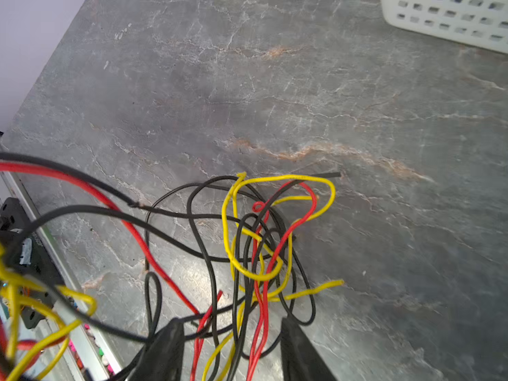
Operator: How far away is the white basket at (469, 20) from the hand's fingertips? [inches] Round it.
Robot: 9 inches
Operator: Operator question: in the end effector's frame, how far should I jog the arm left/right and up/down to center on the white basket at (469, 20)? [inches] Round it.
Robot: right: 6 inches; up: 5 inches
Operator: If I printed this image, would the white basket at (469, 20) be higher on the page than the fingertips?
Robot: yes
